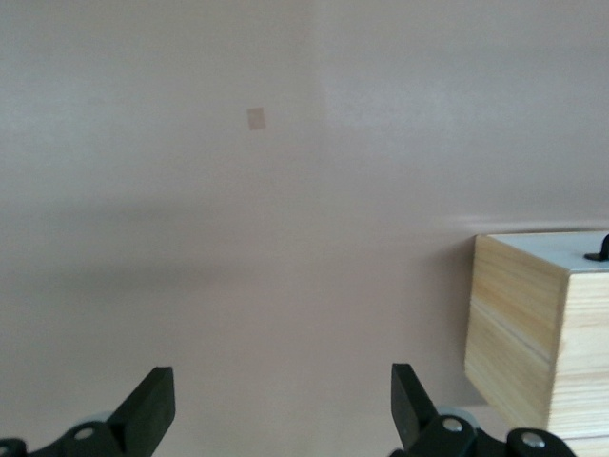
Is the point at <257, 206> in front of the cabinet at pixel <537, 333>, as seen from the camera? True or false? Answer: false
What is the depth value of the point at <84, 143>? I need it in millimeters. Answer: 531 millimeters
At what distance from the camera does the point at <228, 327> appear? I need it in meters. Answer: 0.609 meters
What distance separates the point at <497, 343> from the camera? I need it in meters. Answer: 0.546 meters
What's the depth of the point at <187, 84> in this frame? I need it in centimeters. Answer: 52.3 centimeters
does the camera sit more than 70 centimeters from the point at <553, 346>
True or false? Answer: false
